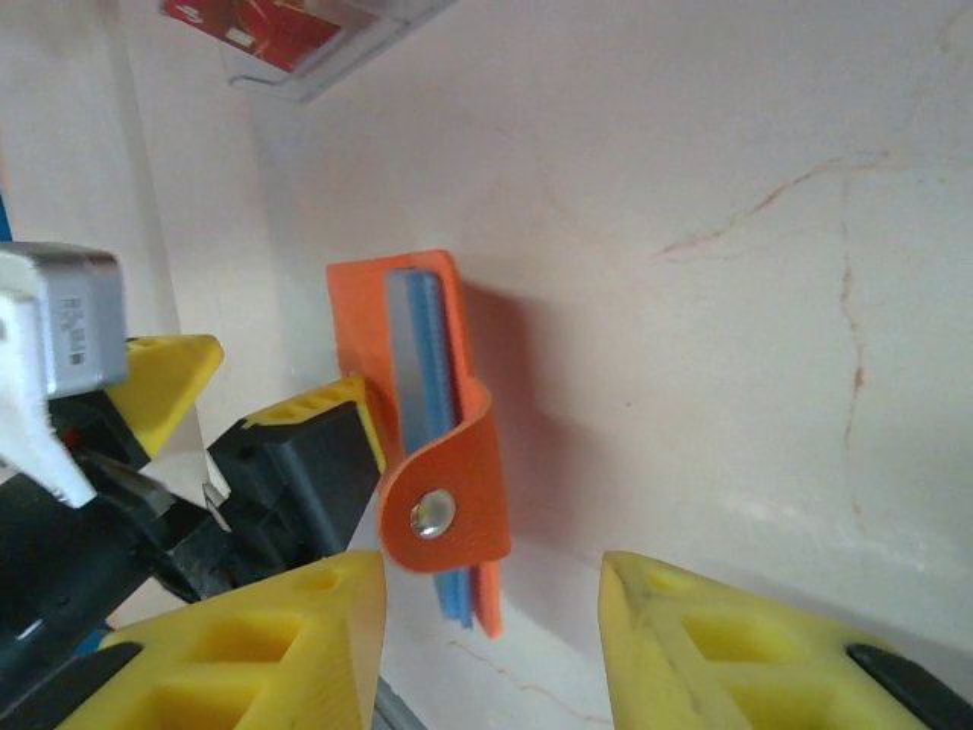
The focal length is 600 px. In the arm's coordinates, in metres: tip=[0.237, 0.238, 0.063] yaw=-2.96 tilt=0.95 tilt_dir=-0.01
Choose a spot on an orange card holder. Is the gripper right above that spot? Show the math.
Orange card holder: at (461, 463)
Going straight down, the gripper lands at: (710, 476)
Error right in the image ~ -0.033 m
Error up in the image ~ 0.002 m
Image right, in the arm's axes = (cos(yaw), sin(yaw)) = (cos(-2.96), sin(-2.96)) = (-0.984, -0.181)
Image up, in the arm's axes = (-sin(yaw), cos(yaw)) = (0.181, -0.984)
Move = error right * image right + error up * image up = -0.033 * (-0.984, -0.181) + 0.002 * (0.181, -0.984) = (0.033, 0.004) m
Goal = tip + move = (0.237, 0.238) + (0.033, 0.004) = (0.270, 0.242) m
Distance to move = sqrt(0.033**2 + 0.004**2) = 0.033 m
Lined up (within 0.02 m)? 0.033 >= 0.02, so no
